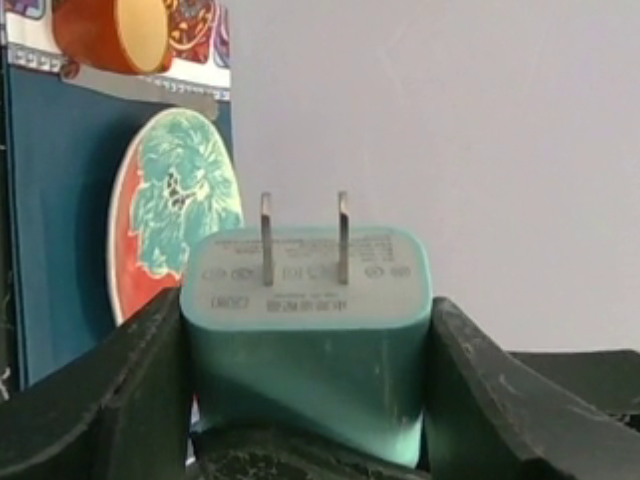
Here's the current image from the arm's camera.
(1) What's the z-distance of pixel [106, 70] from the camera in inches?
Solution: 19.2 inches
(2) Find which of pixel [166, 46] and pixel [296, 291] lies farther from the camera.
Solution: pixel [166, 46]
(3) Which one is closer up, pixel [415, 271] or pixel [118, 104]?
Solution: pixel [415, 271]
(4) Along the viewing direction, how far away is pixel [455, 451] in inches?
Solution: 4.5 inches
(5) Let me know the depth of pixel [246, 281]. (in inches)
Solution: 5.2 inches
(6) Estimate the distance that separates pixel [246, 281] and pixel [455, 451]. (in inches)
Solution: 1.7 inches
